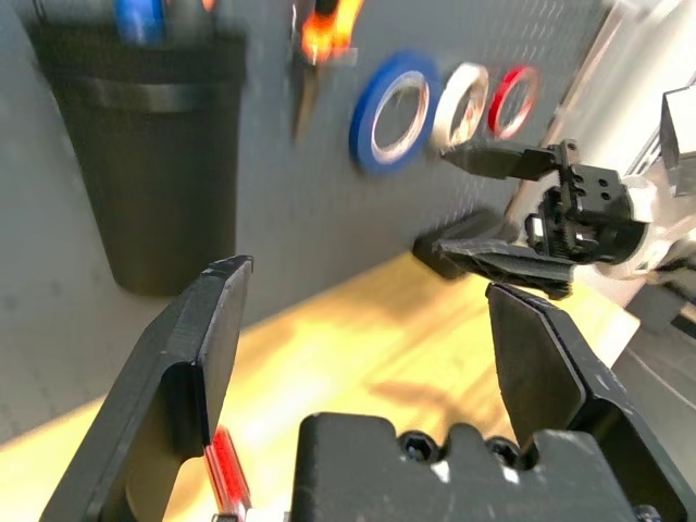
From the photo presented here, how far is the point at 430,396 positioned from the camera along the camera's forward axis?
1.394 feet

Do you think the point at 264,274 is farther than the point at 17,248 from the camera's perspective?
Yes

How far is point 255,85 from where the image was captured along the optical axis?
28.8 cm

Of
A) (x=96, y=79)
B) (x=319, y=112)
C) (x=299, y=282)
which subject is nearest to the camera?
(x=96, y=79)

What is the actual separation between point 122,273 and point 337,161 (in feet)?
0.758

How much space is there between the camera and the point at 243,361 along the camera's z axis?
0.436 metres

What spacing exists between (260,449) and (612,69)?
2.599 ft

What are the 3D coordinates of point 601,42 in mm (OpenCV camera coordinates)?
(402, -347, 666)

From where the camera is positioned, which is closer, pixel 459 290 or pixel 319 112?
pixel 319 112

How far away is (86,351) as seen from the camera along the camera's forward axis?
29.9cm

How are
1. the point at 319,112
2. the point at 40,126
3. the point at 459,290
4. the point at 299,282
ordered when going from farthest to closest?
the point at 459,290
the point at 299,282
the point at 319,112
the point at 40,126

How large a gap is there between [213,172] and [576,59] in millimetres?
657

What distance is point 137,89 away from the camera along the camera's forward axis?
146 millimetres

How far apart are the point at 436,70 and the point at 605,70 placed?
491mm

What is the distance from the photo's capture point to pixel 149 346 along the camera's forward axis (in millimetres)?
83

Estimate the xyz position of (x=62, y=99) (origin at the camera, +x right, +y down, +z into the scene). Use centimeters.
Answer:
(-9.7, -5.7, 14.7)

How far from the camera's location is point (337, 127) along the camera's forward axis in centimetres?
36.1

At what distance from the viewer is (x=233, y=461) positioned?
0.355 m

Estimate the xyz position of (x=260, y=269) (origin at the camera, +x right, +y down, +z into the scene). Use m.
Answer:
(-0.076, 0.004, 0.383)

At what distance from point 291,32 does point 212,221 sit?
16.9cm

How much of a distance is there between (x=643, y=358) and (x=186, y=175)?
1.581 metres

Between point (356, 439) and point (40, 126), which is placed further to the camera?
point (40, 126)

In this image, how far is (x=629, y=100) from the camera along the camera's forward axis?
74.7 centimetres
